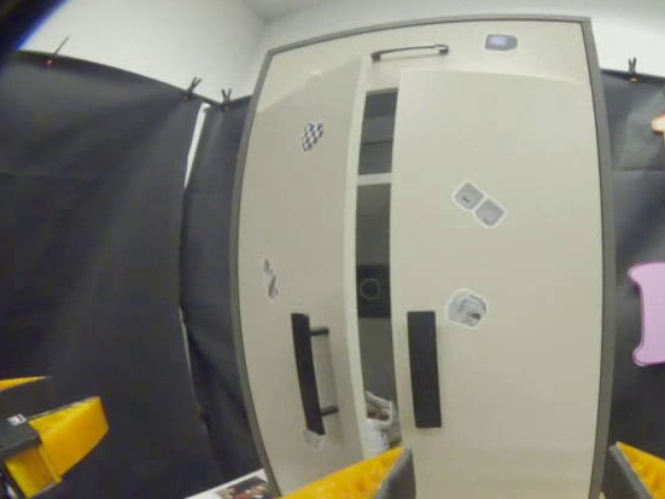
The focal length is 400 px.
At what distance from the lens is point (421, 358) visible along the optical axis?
1.318ft

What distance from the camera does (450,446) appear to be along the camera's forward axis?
0.396m

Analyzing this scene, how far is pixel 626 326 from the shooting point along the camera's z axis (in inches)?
29.83

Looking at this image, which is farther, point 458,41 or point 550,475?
point 458,41

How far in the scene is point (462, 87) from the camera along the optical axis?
0.426 metres

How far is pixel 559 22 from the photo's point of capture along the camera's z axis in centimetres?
43.8

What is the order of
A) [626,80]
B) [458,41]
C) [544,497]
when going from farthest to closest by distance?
1. [626,80]
2. [458,41]
3. [544,497]

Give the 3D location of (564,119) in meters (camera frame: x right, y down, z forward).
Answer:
(0.260, -0.195, 0.390)

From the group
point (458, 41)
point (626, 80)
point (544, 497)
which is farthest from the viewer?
point (626, 80)

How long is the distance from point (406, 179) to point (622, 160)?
82.2 cm

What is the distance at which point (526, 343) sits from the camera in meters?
0.381

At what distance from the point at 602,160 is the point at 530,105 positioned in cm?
11.9

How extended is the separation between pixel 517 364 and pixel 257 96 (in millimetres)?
609

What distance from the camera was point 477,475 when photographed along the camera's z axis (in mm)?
384

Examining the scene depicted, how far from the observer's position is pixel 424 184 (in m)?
0.427

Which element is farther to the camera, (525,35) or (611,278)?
(525,35)

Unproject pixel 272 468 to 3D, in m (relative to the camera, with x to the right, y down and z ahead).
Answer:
(-0.127, 0.356, 0.508)

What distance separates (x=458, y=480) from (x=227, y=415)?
927 millimetres

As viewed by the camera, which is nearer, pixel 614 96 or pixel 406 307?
pixel 406 307

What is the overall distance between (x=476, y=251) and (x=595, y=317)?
0.552 feet

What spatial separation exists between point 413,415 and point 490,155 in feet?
1.166

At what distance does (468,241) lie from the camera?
0.408 metres

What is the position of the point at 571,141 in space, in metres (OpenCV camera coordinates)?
(0.268, -0.159, 0.385)
